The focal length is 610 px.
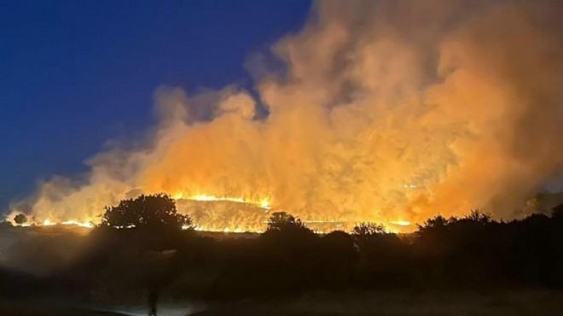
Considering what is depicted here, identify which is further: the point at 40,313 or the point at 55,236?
the point at 55,236

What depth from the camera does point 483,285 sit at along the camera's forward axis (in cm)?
3148

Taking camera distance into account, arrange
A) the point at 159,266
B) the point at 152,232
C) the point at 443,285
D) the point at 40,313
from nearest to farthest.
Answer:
1. the point at 40,313
2. the point at 443,285
3. the point at 159,266
4. the point at 152,232

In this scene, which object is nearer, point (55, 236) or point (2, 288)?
point (2, 288)

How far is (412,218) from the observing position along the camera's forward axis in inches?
2872

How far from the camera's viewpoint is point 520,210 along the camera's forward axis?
232ft

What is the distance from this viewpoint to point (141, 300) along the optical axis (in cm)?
3381

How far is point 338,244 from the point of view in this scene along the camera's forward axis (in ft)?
127

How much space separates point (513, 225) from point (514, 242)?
3600 millimetres

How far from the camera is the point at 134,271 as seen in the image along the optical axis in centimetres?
3778

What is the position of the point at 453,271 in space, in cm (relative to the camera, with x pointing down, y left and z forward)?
(627, -954, 3381)

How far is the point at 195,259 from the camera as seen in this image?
39.8 meters

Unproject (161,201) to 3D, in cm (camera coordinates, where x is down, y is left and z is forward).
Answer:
(373, 1039, 5281)

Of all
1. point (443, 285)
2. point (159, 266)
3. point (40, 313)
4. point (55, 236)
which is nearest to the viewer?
point (40, 313)

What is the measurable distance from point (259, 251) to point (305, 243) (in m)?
2.97

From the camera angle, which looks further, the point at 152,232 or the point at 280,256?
the point at 152,232

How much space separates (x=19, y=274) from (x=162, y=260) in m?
10.2

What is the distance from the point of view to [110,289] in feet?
118

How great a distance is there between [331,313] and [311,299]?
3.13 metres

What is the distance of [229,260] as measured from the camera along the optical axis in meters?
37.2

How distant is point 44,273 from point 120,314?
16910 millimetres

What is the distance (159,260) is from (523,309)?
892 inches

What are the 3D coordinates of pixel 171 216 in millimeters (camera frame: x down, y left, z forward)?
(4873, 9212, 50812)
